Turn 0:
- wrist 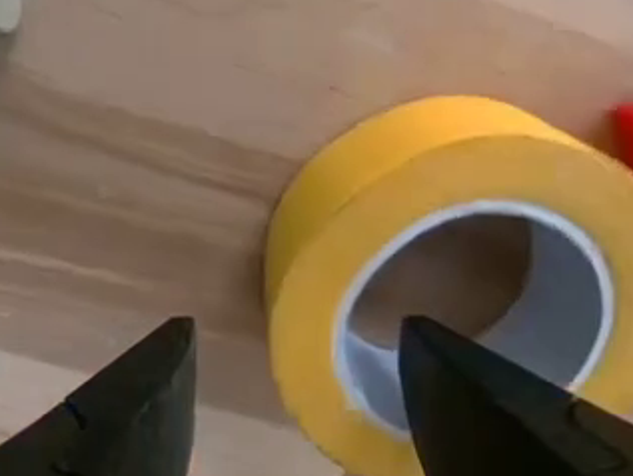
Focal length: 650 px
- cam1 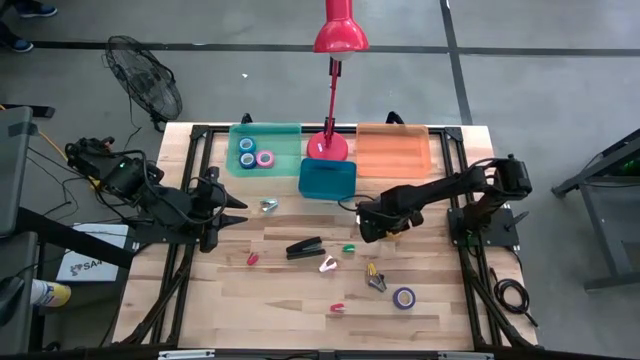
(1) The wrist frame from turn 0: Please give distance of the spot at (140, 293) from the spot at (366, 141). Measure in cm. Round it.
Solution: around 5 cm
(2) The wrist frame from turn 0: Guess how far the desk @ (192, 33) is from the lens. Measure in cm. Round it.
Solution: around 10 cm
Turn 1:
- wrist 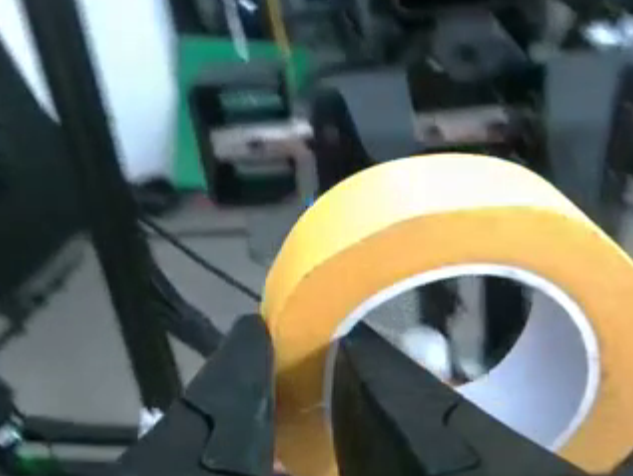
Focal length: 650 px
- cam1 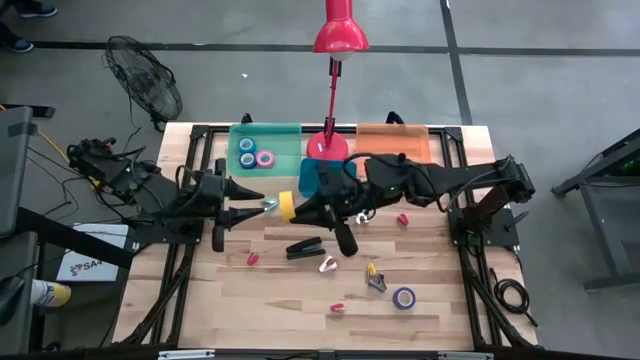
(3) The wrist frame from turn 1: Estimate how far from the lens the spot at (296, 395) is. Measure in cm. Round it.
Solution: around 10 cm
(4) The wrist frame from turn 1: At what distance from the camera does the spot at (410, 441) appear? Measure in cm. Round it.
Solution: around 7 cm
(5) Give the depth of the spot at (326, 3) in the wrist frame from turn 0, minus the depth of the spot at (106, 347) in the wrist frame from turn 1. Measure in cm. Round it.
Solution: -224 cm
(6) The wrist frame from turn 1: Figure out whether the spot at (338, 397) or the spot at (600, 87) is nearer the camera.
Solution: the spot at (338, 397)
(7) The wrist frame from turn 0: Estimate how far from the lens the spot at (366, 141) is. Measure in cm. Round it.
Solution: around 10 cm
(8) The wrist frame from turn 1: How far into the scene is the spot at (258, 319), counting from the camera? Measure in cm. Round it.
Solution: around 10 cm
